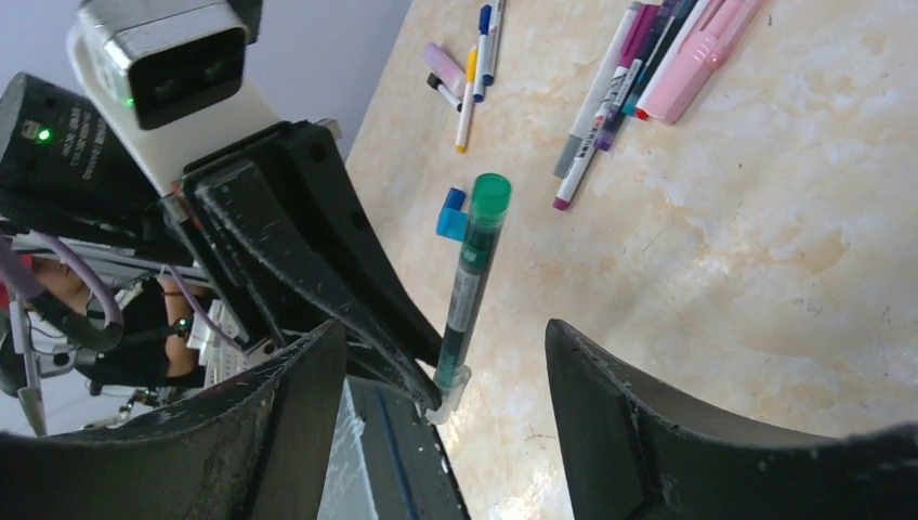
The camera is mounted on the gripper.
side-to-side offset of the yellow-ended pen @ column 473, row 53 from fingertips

Roughly 1.9 cm right for the yellow-ended pen @ column 473, row 53.

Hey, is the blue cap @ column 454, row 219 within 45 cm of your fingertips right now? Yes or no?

Yes.

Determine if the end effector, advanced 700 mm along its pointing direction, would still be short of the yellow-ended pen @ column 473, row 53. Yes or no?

No.

